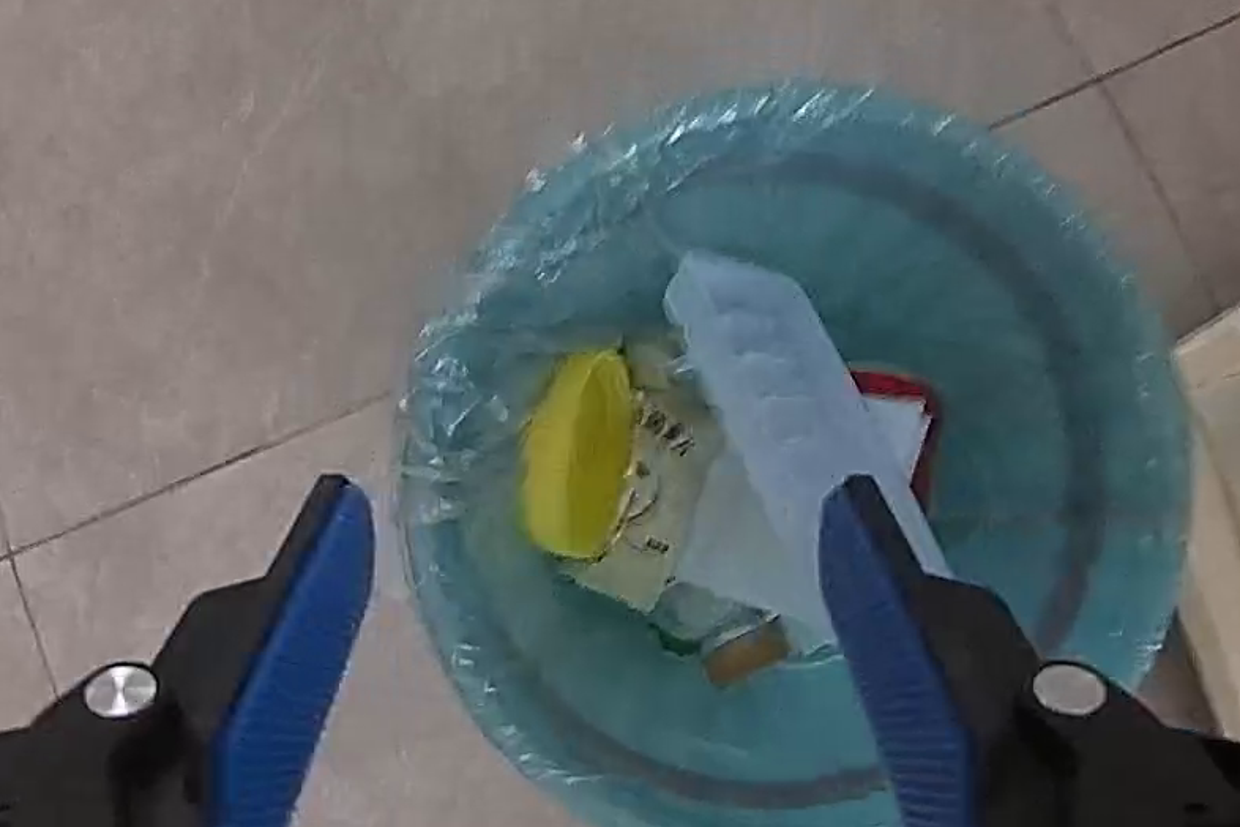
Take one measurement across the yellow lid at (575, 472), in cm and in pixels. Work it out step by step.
Real size ~ 8.1 cm
Edge pixels: (570, 560), (584, 352)
Apparent size = sqrt((584 - 570)**2 + (560 - 352)**2) = 208 px
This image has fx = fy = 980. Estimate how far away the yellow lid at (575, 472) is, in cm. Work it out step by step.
Depth = focal length * real size / apparent size = 980 * 8.1 / 208 = 38.2 cm
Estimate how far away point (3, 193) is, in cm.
57.2
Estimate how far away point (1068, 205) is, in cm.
27.0
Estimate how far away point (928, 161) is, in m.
0.296
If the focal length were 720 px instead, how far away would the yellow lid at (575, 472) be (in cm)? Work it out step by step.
Depth = focal length * real size / apparent size = 720 * 8.1 / 208 = 28.0 cm
